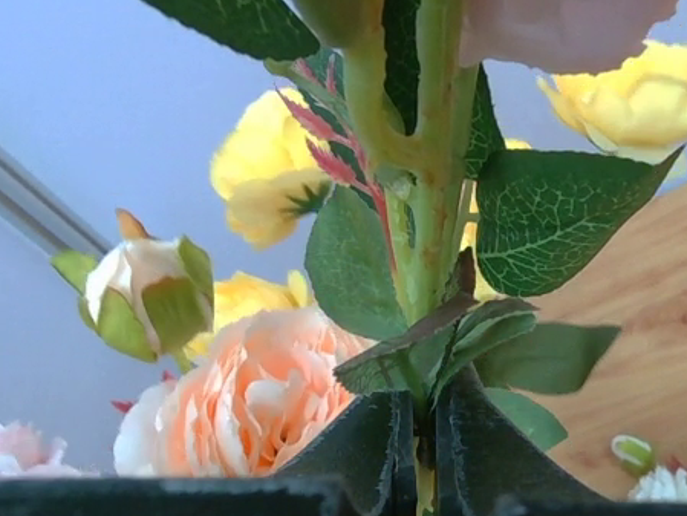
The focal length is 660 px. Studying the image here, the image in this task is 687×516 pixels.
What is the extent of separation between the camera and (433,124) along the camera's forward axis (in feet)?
0.304

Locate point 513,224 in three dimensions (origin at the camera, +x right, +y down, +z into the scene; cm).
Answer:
(2.8, -0.6, 10.8)

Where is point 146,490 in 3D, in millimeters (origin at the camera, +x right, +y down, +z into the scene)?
(-10, 12, 35)

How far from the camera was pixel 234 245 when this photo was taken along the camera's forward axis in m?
0.676

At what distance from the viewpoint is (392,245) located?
11.4cm

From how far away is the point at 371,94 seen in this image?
90mm

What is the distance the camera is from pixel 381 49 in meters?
0.087

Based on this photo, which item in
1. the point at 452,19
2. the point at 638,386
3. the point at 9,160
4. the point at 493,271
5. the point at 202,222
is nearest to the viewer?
the point at 452,19

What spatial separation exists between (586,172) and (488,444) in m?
0.044

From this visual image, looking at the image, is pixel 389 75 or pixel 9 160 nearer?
pixel 389 75

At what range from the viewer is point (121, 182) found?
2.020ft

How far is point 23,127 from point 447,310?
549 mm

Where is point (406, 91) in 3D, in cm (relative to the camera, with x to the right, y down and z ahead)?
(0.9, -2.3, 9.2)

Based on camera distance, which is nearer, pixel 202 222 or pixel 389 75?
pixel 389 75

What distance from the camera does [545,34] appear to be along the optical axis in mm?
79

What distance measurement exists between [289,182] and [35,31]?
1.283ft

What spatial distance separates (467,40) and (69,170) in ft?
1.896

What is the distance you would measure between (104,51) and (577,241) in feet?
1.667

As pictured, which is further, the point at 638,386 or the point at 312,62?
the point at 638,386

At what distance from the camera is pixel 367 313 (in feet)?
0.411

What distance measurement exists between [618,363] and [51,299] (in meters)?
0.498

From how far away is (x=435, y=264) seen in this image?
0.361 ft

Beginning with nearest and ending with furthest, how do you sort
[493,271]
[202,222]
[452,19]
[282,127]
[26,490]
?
[26,490]
[452,19]
[493,271]
[282,127]
[202,222]
